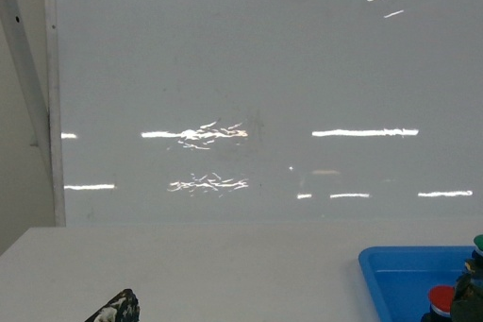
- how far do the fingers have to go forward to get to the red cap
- Estimated 22.4 cm.
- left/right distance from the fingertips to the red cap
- My estimate is 17.3 cm to the right.
